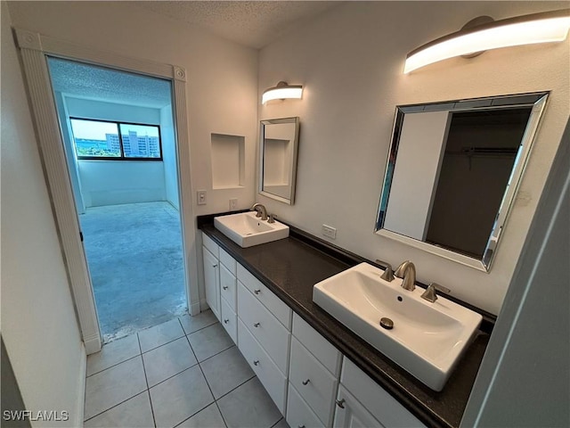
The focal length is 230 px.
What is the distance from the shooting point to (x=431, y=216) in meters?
1.11

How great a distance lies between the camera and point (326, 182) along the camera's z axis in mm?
1572

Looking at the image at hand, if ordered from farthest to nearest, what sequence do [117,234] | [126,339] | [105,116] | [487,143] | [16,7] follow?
[105,116], [117,234], [126,339], [16,7], [487,143]

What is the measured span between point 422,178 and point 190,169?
1.66 m

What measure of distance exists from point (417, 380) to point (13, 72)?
2129mm

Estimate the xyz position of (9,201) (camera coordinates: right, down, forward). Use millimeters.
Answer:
(-958, -42, 784)

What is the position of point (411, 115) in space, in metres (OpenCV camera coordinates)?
(0.62, -0.48, 1.11)

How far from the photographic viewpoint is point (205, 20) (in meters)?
1.58

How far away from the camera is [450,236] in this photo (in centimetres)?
105

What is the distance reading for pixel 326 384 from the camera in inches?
37.8

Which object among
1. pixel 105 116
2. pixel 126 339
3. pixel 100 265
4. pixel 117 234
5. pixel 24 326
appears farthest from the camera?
pixel 105 116

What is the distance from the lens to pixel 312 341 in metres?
1.00

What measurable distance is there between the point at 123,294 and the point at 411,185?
2.92 metres

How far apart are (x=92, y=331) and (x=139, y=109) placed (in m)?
5.83

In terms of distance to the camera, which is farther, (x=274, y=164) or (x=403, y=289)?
(x=274, y=164)

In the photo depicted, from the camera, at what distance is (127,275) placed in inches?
110

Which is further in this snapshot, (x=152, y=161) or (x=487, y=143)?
(x=152, y=161)

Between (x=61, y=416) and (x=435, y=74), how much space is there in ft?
7.43

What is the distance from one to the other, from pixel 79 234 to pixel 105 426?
1185mm

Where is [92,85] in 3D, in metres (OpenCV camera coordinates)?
(-3.25, -2.17, 3.80)

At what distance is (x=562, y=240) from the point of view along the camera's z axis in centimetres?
32

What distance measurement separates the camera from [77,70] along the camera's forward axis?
2.95m

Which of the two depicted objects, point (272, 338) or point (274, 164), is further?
point (274, 164)
